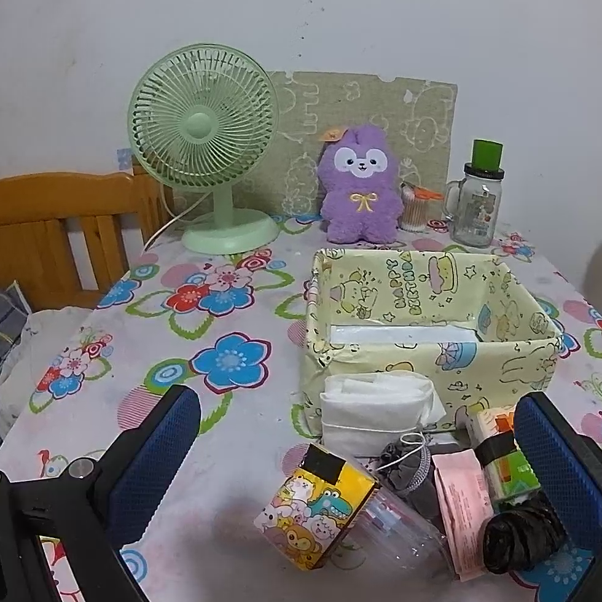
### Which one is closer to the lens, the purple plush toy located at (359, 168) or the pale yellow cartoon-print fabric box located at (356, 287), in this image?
pale yellow cartoon-print fabric box

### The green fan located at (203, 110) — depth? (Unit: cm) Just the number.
42.5

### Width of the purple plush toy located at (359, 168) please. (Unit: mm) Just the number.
125

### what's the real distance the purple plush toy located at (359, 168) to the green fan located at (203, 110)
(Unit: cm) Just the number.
27.9

